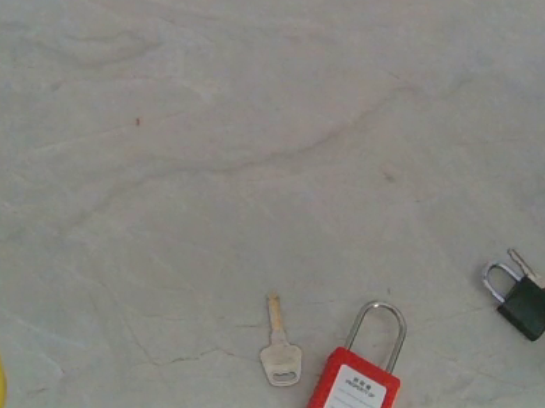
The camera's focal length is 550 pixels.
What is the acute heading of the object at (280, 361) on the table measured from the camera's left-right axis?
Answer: ~88 deg
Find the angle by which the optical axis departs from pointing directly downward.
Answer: ~30 deg
